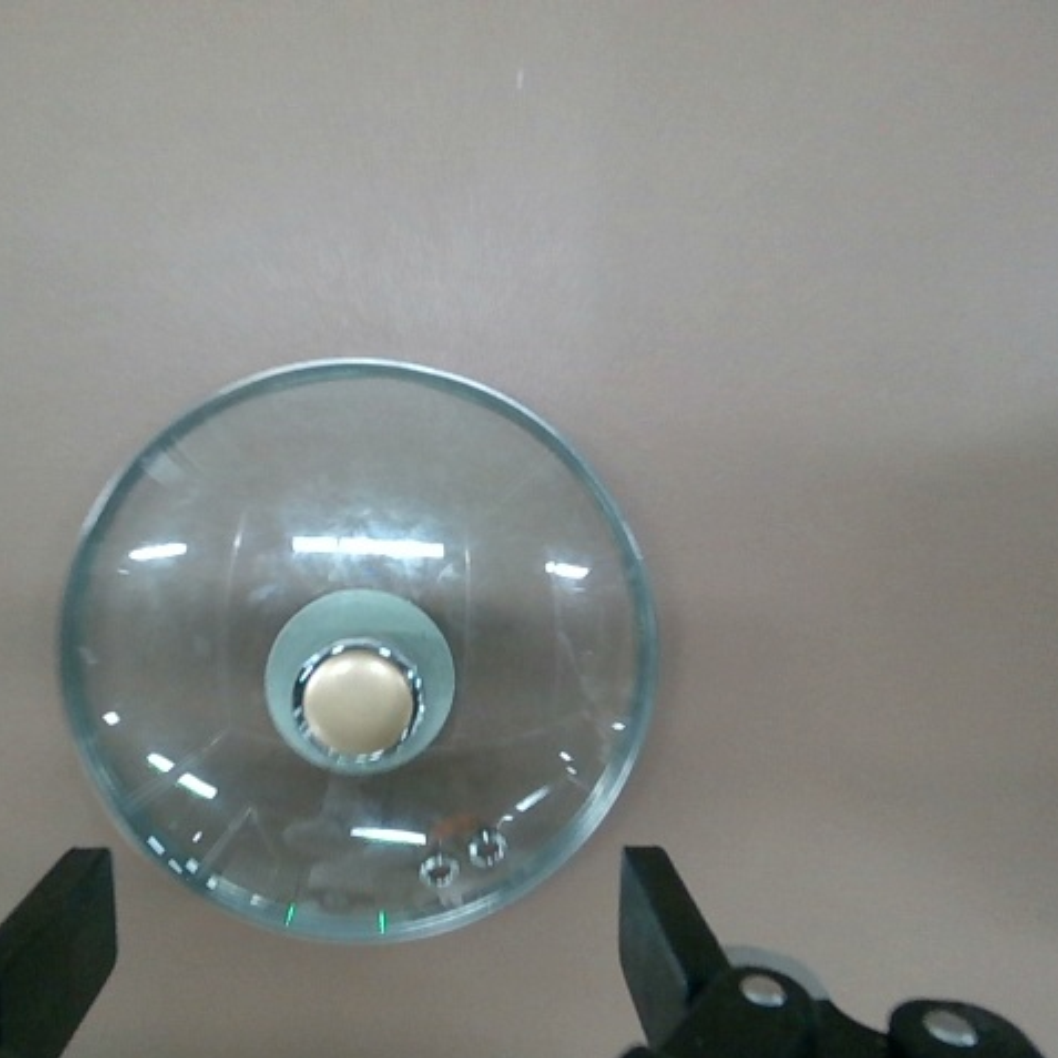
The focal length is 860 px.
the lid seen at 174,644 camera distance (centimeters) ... 34.6
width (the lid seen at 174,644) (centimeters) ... 24.0
